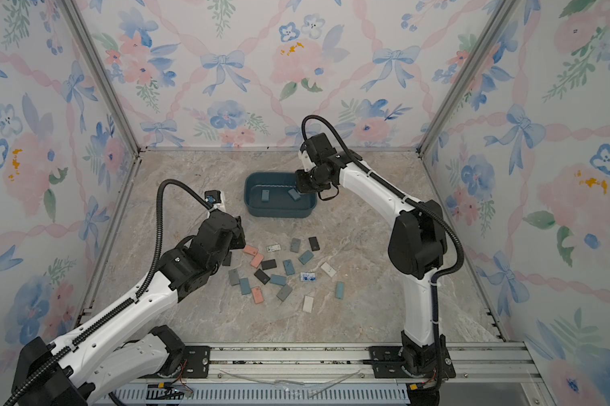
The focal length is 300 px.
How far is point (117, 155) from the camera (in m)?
1.147
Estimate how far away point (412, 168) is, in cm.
117.1
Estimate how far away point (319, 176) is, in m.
0.792
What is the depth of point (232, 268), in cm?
91.3
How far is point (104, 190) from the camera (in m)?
1.059
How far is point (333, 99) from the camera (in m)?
1.090
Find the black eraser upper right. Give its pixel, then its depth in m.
(313, 242), 0.965 m
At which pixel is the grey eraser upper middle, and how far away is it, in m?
(295, 247), 0.950 m
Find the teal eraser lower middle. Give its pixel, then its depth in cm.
(282, 280), 89.2 cm
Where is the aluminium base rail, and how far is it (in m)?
(292, 374), 0.742 m
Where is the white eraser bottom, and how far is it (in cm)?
(308, 304), 84.4 cm
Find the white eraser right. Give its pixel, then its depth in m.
(330, 271), 0.900 m
